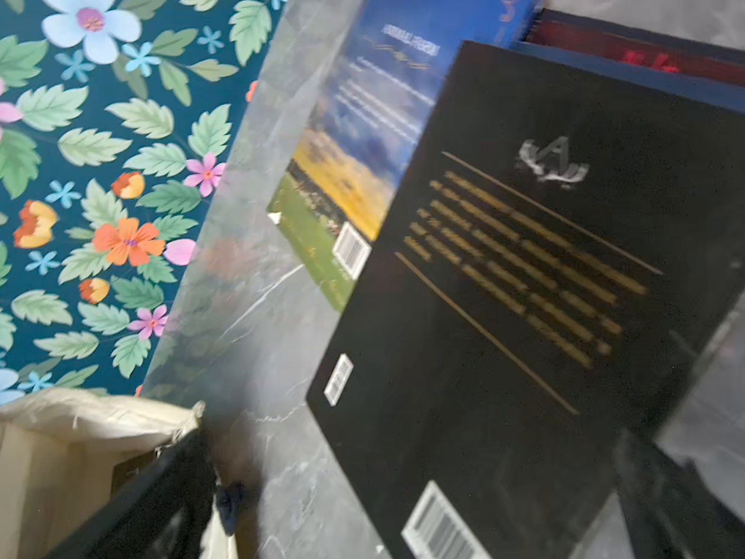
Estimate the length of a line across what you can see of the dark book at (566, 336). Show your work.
Real size ≈ 14.4 cm
Edge pixels: (374, 250), (685, 389)
Size in the image = √((685 - 374)² + (389 - 250)²) = 341 px
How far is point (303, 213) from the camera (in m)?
0.299
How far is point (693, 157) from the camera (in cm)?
13.1
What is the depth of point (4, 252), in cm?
49.4
